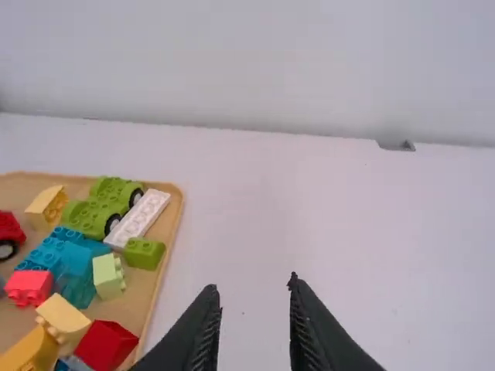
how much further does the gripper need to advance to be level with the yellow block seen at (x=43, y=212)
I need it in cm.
~22.3cm
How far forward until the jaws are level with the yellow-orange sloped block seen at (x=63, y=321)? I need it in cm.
~10.4cm
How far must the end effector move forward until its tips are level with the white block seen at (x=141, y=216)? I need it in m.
~0.241m
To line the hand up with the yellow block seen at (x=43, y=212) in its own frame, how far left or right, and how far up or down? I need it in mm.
left by 240mm, down by 102mm
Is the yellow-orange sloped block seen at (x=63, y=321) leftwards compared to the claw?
yes
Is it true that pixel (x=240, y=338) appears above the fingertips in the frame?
no
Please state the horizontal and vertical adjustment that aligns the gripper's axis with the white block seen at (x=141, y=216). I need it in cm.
left by 13.6cm, down by 11.8cm
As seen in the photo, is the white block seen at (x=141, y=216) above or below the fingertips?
above
